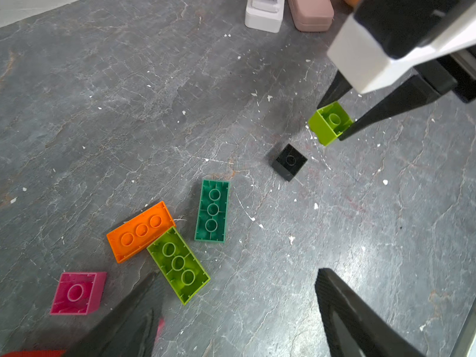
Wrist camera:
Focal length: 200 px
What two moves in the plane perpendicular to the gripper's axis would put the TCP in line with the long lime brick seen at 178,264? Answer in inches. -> The alignment correction needed for the long lime brick seen at 178,264 in the gripper frame is 2.5 inches to the left and 3.3 inches down.
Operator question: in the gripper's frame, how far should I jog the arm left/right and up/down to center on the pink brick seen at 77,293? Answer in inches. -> To line the gripper up with the pink brick seen at 77,293 in its own frame, it should move 6.0 inches to the left and 3.7 inches down.
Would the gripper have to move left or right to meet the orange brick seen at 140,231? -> For the orange brick seen at 140,231, it's left.
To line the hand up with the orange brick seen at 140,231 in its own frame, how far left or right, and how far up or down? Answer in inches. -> Aligning the claw with the orange brick seen at 140,231 in the end effector's frame takes 4.3 inches to the left and 2.6 inches down.
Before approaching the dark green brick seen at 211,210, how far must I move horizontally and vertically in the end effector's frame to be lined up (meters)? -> Aligning the claw with the dark green brick seen at 211,210 in the gripper frame takes 0.033 meters to the left and 0.051 meters down.
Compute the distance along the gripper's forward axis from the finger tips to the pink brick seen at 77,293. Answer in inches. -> Roughly 2.2 inches.
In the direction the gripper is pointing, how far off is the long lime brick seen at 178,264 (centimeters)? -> Approximately 8.0 centimeters.
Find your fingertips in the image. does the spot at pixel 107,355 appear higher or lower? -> In the image, the spot at pixel 107,355 appears lower than the fingertips.
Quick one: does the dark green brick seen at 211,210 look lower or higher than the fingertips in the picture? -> In the picture, the dark green brick seen at 211,210 appears higher than the fingertips.
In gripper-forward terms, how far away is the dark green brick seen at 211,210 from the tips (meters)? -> 0.121 meters more.
